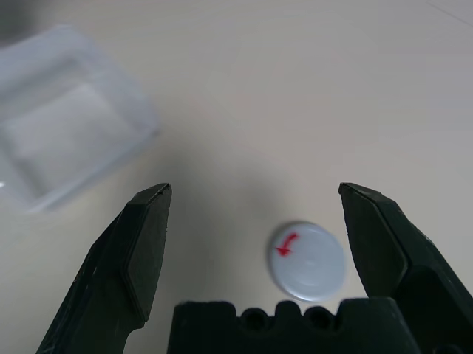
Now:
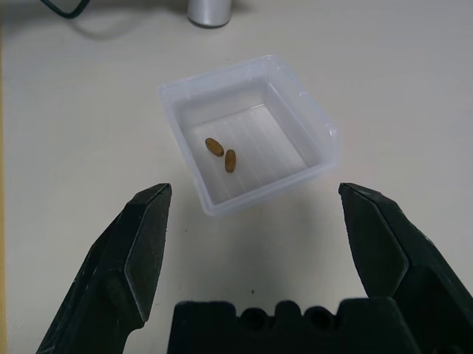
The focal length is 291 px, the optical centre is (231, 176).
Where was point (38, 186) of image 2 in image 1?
out of view
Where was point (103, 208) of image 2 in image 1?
out of view
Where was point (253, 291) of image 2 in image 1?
hidden
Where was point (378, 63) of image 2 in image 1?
[213, 0]
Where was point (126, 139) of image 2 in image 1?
out of view
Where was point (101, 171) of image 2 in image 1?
out of view
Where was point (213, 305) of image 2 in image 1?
on the gripper
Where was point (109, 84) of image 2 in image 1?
out of view
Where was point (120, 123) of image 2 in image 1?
out of view
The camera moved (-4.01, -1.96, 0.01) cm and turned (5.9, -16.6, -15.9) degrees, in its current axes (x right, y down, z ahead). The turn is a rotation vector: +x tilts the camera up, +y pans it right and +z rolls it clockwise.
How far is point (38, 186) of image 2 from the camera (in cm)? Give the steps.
Match in image 1: out of view, so can't triangulate
Depth by eye ≈ 21.4 cm
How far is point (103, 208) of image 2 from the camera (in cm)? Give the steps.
Match in image 1: out of view, so can't triangulate
Depth by eye ≈ 20.6 cm
